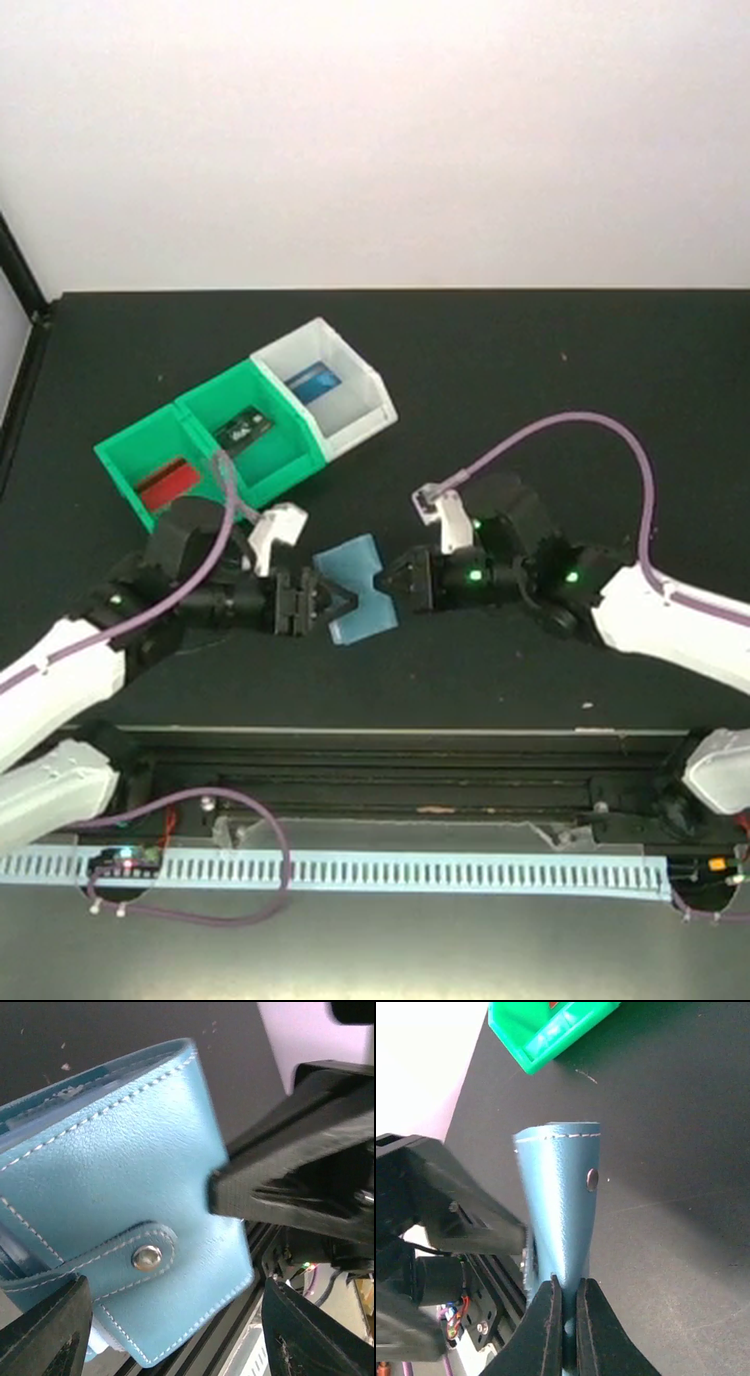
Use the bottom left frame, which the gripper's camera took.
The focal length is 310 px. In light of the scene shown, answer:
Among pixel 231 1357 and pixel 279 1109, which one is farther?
pixel 231 1357

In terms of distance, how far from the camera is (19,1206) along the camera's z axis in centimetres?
7.8

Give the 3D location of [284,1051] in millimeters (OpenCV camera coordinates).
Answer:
(210, -296, 664)

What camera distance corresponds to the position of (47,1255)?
0.083m

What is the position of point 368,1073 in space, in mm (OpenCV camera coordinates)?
(70, -45, 120)

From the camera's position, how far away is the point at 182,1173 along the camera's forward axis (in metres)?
0.098

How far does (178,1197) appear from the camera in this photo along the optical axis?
10.1cm

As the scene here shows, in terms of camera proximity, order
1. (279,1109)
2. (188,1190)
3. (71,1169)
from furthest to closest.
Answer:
(279,1109) > (188,1190) > (71,1169)

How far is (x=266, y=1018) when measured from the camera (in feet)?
2.162

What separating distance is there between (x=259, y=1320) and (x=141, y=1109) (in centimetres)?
6.3

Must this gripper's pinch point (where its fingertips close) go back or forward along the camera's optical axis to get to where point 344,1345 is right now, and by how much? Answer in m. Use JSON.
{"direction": "back", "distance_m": 0.034}

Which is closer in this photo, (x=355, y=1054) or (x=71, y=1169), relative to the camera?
(x=71, y=1169)

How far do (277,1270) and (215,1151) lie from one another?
0.381m

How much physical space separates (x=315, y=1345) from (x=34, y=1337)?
5.5 cm

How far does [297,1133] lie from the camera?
0.109 meters

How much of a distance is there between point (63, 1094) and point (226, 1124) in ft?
1.151

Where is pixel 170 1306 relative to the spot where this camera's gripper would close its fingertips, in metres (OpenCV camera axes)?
(-0.003, 0.009, 0.017)

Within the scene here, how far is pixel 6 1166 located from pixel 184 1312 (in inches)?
3.20

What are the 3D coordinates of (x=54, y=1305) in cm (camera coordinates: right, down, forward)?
(-3.2, 2.8, 7.1)

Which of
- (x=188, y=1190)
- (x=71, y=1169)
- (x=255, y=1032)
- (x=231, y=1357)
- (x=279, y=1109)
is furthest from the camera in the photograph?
(x=255, y=1032)

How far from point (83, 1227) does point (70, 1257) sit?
0.033 feet

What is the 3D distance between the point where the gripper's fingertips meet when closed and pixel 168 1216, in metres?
0.026

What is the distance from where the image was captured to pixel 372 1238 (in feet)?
0.425

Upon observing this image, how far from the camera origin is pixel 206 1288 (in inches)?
4.77

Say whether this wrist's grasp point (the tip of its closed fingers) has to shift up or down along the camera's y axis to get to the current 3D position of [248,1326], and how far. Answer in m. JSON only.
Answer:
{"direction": "down", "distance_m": 0.132}

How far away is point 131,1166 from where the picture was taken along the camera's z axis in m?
0.087

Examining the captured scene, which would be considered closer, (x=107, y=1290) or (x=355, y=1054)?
(x=107, y=1290)
